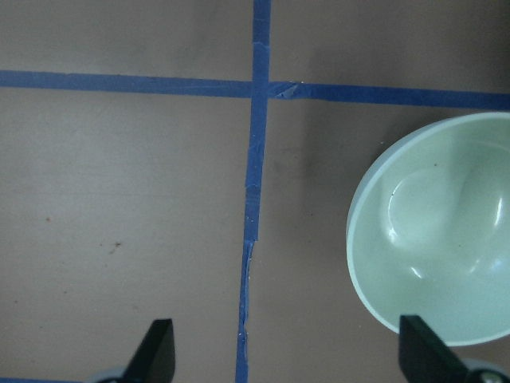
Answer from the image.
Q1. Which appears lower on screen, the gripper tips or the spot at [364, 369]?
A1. The spot at [364, 369] is lower in the photo.

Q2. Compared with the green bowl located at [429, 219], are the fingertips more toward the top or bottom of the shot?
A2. The fingertips are nearer the bottom of the shot than the green bowl located at [429, 219].

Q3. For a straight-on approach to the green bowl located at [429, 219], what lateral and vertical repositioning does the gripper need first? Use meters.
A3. Move the gripper 0.104 metres right and 0.029 metres up.

